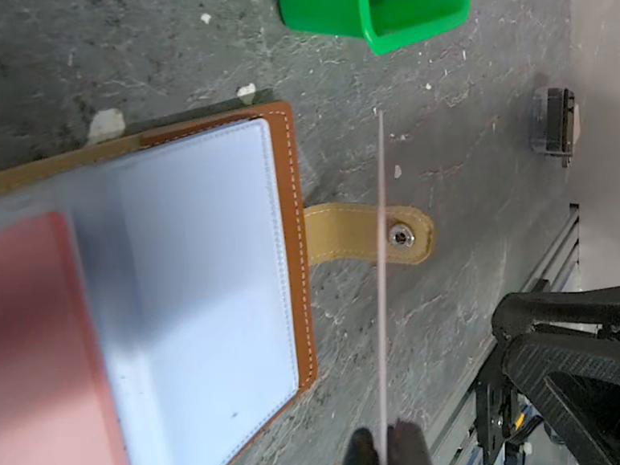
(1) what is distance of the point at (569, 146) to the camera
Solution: 50 cm
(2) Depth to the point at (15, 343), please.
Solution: 13 cm
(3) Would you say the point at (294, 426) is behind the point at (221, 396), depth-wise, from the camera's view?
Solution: yep
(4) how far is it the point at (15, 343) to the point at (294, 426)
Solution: 12 cm
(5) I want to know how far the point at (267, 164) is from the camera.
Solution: 18 cm
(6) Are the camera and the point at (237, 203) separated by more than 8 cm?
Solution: yep
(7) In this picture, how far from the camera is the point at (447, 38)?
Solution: 31 cm
